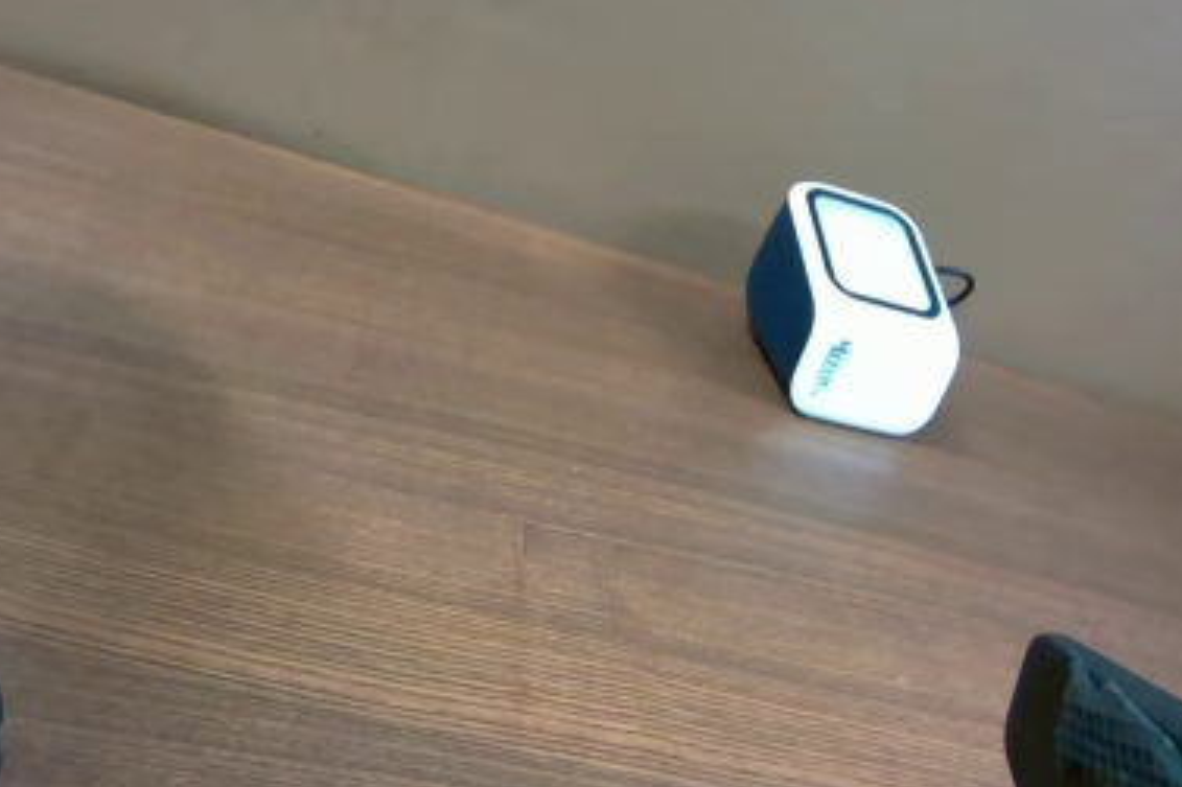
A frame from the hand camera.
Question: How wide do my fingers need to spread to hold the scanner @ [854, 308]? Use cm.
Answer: About 11.7 cm across.

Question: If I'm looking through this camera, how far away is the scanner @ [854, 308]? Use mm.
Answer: It's 516 mm away.

